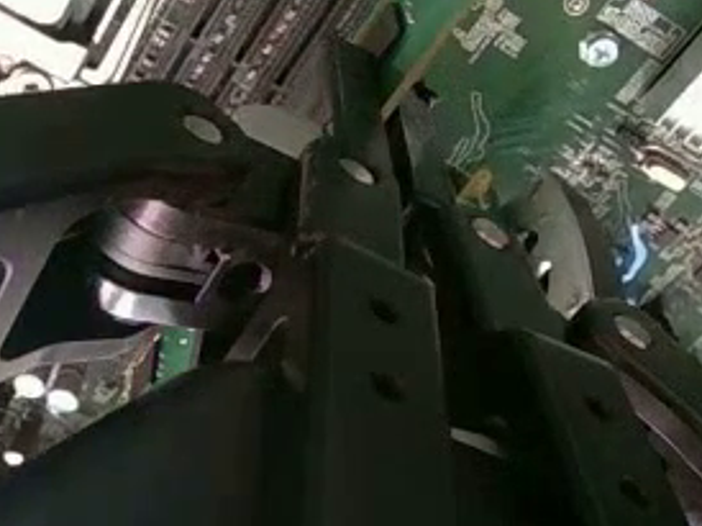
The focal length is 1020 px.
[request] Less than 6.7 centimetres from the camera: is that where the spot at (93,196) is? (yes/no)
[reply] no
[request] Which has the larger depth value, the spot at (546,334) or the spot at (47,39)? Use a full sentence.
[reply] From the camera's viewpoint, the farther of the spot at (546,334) and the spot at (47,39) is the spot at (47,39).
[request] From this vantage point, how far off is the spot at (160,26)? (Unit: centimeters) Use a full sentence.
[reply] Looking through the camera, the spot at (160,26) is about 21.0 centimetres away.
